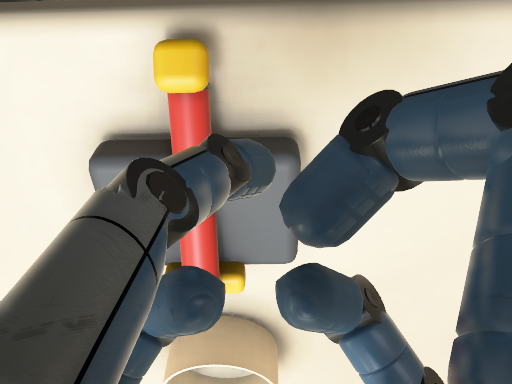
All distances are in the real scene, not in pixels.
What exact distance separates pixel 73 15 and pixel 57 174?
0.117 m

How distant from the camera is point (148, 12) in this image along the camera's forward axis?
25.4cm

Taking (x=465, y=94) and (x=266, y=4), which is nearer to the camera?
(x=465, y=94)

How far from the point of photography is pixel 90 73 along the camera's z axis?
10.60 inches

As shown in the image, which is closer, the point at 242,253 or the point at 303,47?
the point at 303,47

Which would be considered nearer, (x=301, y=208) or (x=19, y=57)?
(x=301, y=208)

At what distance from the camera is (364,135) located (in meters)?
0.087

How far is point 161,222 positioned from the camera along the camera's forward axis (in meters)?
0.076

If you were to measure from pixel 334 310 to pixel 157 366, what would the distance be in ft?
1.339

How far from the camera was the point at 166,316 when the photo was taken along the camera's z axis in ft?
0.365

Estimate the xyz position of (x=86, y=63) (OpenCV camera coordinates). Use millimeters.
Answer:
(-106, -80, 265)

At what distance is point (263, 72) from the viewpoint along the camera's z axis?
26.7 centimetres

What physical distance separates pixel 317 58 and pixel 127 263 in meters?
0.226

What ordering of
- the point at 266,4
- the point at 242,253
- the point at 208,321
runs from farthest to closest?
the point at 242,253
the point at 266,4
the point at 208,321

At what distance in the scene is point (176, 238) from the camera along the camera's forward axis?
0.081 metres

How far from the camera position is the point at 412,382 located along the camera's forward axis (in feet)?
0.397

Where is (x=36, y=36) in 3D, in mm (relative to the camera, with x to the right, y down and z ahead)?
(-133, -94, 257)

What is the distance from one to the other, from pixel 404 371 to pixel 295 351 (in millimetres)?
343

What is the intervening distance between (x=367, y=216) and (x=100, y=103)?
237mm

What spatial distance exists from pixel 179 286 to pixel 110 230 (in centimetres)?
4.8

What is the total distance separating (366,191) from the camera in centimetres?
8.8

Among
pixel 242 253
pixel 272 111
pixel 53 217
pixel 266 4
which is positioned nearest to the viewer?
pixel 266 4

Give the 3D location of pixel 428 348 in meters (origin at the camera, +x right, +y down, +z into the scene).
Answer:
(0.178, 0.162, 0.439)
